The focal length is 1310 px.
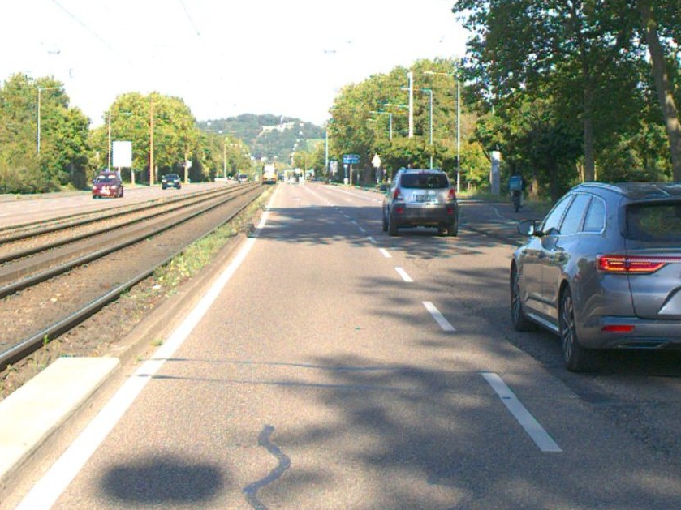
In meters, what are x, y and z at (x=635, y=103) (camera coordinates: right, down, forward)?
(9.85, -4.82, 43.40)

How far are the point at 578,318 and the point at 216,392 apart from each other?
2.92 metres

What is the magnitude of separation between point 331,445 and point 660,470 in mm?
1842

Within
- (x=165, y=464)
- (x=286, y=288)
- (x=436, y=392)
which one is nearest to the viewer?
(x=165, y=464)

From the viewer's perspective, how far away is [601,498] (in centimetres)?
645

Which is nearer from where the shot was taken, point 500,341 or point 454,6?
point 500,341

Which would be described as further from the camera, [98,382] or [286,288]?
[286,288]

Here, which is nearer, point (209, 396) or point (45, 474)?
point (45, 474)

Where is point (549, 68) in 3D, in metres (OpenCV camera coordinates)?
(7.42, -6.29, 46.06)

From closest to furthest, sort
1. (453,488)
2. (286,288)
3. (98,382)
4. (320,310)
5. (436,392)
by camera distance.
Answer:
(453,488) → (98,382) → (436,392) → (320,310) → (286,288)

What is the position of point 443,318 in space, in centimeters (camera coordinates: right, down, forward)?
(116, 67, 1477)

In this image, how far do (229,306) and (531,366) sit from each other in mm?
5778

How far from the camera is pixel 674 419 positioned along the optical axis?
858cm

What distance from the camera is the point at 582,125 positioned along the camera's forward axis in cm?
4391

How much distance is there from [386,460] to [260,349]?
191 inches

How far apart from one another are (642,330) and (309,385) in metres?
2.46

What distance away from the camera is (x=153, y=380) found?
9.72 metres

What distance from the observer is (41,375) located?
33.1 feet

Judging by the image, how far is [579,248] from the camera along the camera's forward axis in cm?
1063

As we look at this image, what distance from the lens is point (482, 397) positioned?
919cm

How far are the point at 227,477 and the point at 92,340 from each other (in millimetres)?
6956

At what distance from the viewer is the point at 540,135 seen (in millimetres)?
53997

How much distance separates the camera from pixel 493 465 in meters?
7.19
